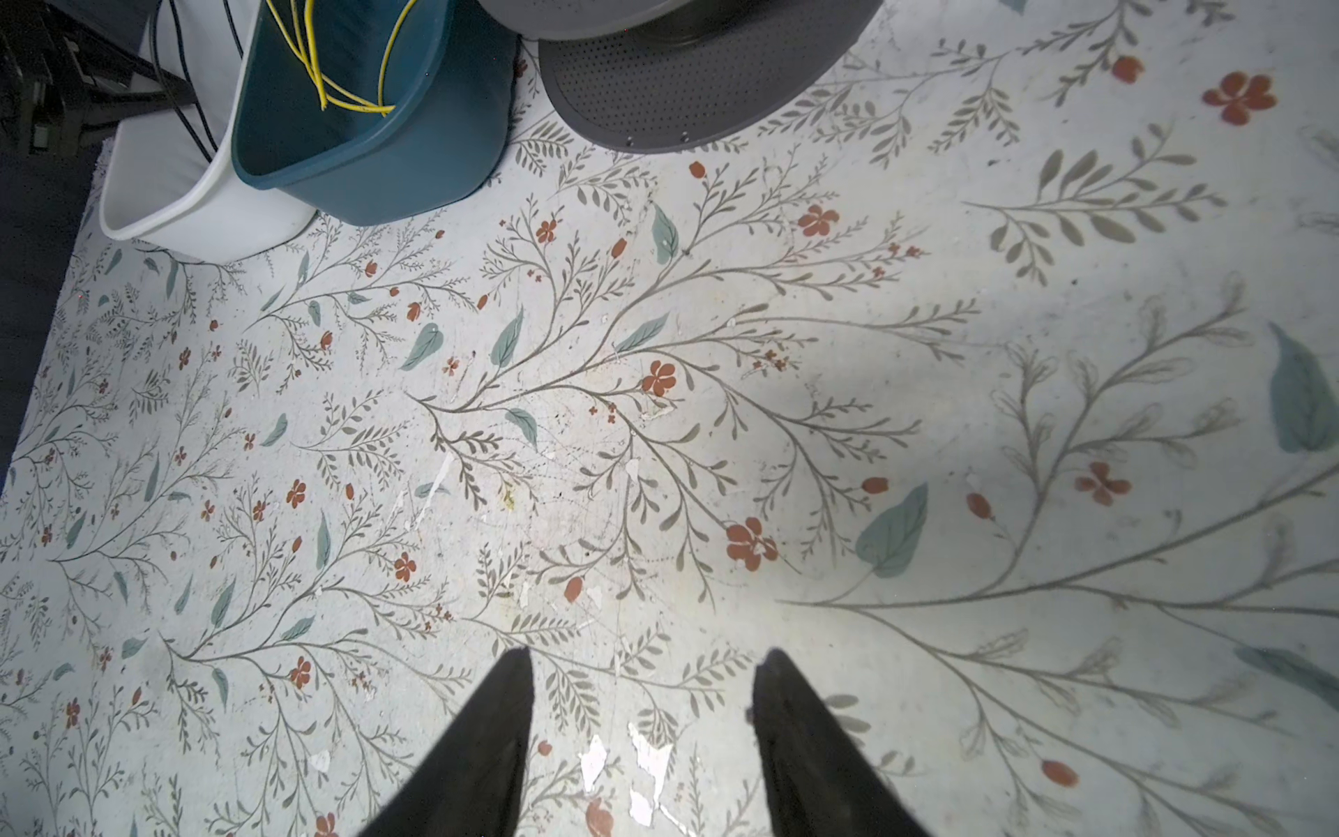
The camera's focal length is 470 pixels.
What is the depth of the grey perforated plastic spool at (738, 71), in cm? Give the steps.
Physical span ≈ 15.1 cm
Edges: (554, 106), (845, 51)
Span in the image = √((845 − 554)² + (106 − 51)²) = 296 px
Depth = focal length × physical span ÷ span in the image = 470 × 15.1 ÷ 296 = 24.0 cm
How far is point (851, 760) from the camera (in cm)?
6.4
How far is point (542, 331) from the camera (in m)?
0.241
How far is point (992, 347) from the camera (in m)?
0.162
